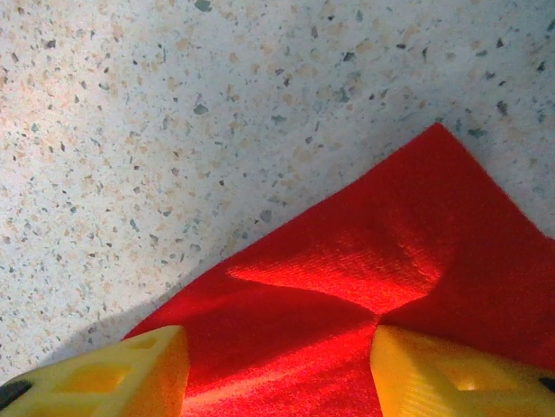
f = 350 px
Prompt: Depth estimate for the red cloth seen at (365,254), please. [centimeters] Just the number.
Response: 8.2

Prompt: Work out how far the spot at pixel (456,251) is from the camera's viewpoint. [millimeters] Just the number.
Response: 77

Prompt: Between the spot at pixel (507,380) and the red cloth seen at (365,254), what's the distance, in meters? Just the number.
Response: 0.035

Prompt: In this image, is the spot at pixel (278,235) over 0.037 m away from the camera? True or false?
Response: true

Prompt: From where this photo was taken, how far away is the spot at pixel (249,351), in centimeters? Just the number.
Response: 9.8

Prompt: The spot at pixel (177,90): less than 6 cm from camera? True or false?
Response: false

